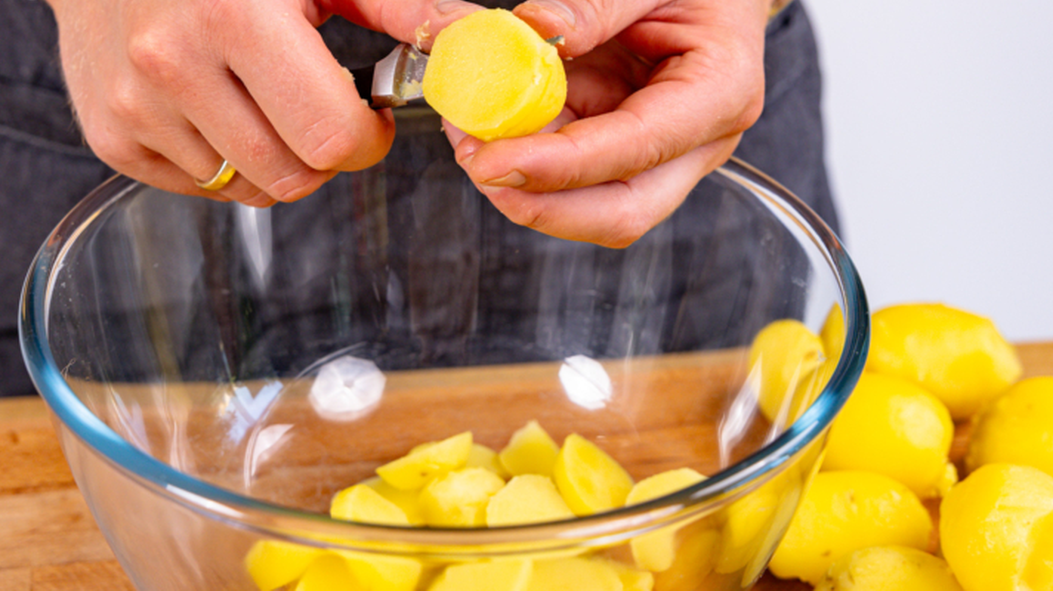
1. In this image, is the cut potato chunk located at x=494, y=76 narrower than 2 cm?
No
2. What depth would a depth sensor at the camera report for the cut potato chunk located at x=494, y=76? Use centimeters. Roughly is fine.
About 45 cm
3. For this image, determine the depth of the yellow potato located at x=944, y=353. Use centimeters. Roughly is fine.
About 56 cm
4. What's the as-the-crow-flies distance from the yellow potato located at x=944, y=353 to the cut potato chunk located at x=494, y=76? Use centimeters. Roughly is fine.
About 22 cm
